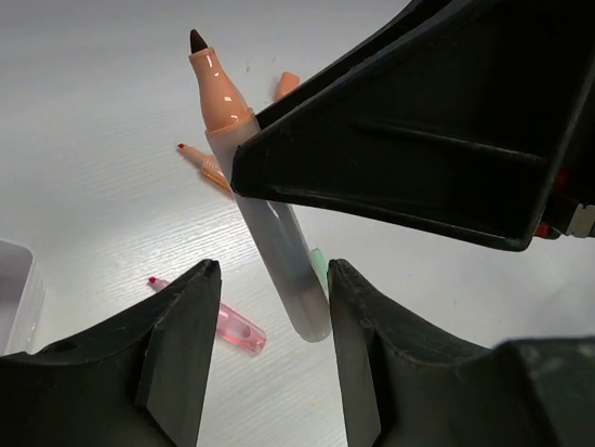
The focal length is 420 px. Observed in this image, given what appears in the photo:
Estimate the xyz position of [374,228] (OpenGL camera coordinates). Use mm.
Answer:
(88, -6, -489)

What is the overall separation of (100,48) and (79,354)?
46.8 cm

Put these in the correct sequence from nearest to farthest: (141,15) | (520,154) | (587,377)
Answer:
(587,377), (520,154), (141,15)

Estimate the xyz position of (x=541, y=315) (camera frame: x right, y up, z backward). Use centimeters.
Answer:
(30.6, -11.6, -53.5)

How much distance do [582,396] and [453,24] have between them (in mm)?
88

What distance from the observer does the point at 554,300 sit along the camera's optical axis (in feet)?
1.822

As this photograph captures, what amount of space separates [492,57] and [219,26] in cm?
49.2

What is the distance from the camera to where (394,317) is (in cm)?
9.1

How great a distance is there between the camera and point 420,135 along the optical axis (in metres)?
0.107

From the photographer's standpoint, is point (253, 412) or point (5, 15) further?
point (5, 15)

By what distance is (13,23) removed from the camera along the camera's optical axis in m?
0.419

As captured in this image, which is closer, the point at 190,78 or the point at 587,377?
the point at 587,377

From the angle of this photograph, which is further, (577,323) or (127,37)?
(577,323)

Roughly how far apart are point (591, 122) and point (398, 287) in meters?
0.375

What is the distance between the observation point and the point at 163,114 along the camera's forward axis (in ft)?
1.451

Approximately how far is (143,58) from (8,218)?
0.224m

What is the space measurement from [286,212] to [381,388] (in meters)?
0.071

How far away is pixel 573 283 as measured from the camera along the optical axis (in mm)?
584

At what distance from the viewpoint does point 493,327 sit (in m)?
0.497

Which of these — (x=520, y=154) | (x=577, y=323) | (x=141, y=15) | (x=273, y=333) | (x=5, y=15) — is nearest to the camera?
(x=520, y=154)

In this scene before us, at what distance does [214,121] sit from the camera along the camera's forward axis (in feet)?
0.368

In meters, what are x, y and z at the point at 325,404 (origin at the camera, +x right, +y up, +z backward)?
(0.025, -0.164, -0.385)

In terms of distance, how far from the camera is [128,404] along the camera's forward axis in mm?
67
